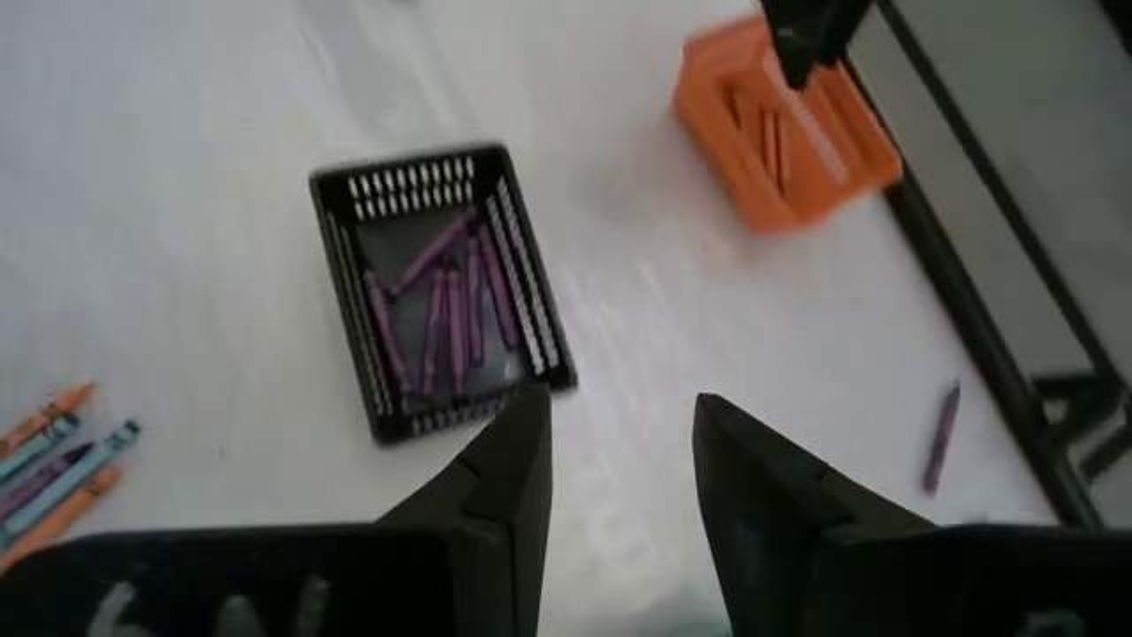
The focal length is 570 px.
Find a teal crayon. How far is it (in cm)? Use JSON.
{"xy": [119, 441], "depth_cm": 30.3}
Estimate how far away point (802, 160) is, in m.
0.455
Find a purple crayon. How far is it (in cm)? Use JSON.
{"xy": [501, 298], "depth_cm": 36.7}
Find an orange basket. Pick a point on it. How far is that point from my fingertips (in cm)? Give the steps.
Where the fingertips would meet: pixel (625, 416), depth: about 10.9 cm
Orange basket: pixel (800, 149), depth: about 45.5 cm
Ahead = object depth - fingertip depth = 45.5 - 10.9 = 34.6 cm
Right of the fingertips: about 17.4 cm
Down from the fingertips: about -15.3 cm
Total distance = sqrt(ahead^2 + right^2 + down^2) = sqrt(34.6^2 + 17.4^2 + (-15.3)^2) = 41.6 cm
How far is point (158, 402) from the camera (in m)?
0.315
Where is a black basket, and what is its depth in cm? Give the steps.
Pixel: (386, 202)
Edge pixels: (408, 159), (477, 417)
Span in pixels = sqrt((477 - 408)^2 + (417 - 159)^2) = 267 px
Actual span: about 15.3 cm
Distance = focal length * actual span / span in pixels = 570 * 15.3 / 267 = 32.7 cm
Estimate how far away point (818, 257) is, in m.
0.452
